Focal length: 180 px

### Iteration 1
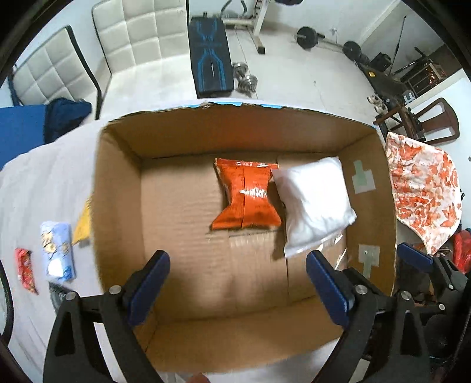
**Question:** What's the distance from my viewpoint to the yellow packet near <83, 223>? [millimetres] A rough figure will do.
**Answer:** 181 millimeters.

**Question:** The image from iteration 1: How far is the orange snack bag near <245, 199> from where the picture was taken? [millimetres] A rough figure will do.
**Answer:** 209 millimeters.

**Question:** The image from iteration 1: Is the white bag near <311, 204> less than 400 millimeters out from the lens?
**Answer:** Yep.


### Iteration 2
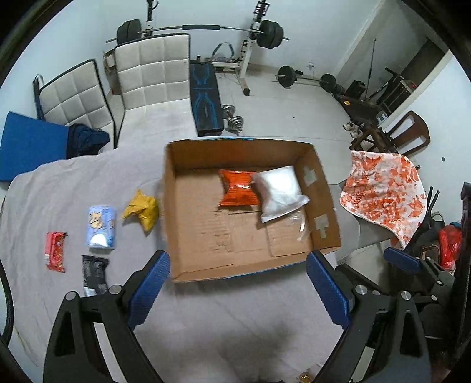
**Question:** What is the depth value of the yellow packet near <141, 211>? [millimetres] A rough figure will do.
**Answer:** 337 millimeters.

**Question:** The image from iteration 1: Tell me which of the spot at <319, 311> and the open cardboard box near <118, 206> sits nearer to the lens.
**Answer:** The open cardboard box near <118, 206>.

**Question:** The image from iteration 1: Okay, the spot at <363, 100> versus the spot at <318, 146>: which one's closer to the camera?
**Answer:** The spot at <318, 146>.


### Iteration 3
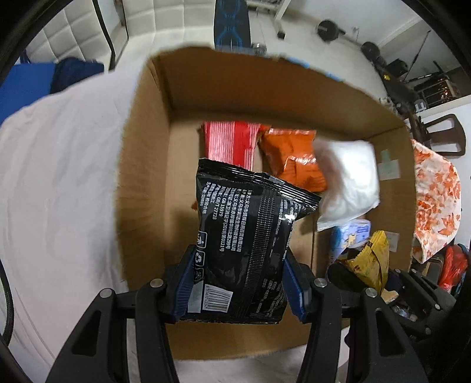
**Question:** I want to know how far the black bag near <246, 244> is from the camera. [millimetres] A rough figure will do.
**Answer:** 104 millimeters.

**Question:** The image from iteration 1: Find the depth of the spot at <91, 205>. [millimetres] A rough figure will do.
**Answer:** 119 millimeters.

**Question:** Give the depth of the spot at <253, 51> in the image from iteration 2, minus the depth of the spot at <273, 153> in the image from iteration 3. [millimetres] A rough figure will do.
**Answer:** 1379 millimeters.

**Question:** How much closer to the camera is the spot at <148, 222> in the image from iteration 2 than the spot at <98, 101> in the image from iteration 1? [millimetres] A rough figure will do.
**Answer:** 200 millimeters.

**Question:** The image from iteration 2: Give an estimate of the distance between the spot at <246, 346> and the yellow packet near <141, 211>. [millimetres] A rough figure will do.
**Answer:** 378 millimeters.

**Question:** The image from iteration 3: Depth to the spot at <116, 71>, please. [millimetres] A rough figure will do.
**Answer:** 185 millimeters.

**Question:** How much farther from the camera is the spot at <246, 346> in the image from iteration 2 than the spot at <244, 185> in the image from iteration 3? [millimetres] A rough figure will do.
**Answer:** 200 millimeters.

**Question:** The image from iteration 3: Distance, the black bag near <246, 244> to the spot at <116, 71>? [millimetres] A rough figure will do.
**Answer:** 312 millimeters.

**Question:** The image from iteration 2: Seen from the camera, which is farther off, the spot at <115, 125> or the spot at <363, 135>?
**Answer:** The spot at <363, 135>.

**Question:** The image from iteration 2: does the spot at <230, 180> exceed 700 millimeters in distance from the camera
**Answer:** Nope.

